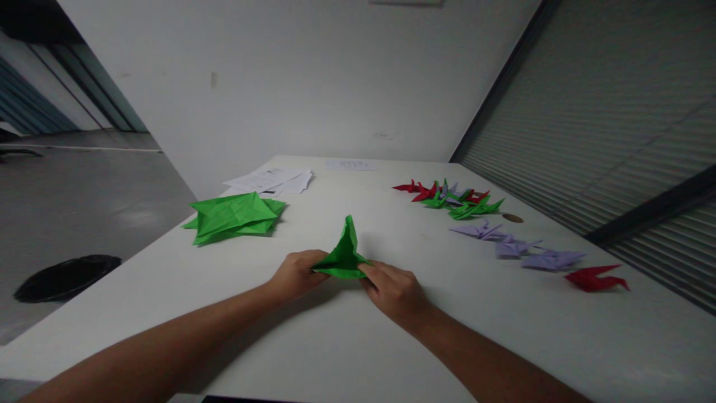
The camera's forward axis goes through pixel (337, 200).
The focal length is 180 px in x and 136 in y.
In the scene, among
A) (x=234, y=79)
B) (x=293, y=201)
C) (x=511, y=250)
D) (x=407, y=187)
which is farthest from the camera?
(x=234, y=79)

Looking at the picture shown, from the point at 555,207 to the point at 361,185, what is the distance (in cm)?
70.4

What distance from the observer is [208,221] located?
477 mm

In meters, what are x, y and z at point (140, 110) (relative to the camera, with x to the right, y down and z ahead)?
(-1.128, -0.687, 1.014)

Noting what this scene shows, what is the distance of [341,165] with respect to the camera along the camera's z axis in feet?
3.108

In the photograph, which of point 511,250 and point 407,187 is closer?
point 511,250

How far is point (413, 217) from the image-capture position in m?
0.564

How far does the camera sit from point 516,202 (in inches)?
26.82

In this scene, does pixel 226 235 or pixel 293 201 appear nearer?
pixel 226 235

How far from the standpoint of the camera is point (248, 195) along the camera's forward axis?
1.937ft

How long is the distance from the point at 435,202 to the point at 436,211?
0.048 metres

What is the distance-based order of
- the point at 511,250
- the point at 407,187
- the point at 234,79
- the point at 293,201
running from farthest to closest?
the point at 234,79, the point at 407,187, the point at 293,201, the point at 511,250

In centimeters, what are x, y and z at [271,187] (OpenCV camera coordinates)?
(-26.9, -7.8, 71.9)

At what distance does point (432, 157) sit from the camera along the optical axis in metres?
1.134

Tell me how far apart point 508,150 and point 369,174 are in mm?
639

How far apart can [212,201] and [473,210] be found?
0.810 meters

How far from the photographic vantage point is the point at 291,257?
302 millimetres

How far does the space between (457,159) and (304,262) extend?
4.034ft

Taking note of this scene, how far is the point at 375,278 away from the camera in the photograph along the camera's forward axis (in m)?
0.261

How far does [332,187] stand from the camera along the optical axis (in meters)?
0.720

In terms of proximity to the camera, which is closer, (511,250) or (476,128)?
(511,250)

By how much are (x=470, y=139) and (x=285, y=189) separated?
3.648 feet

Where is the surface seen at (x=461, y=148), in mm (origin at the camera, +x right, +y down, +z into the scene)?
(746, -421, 1067)
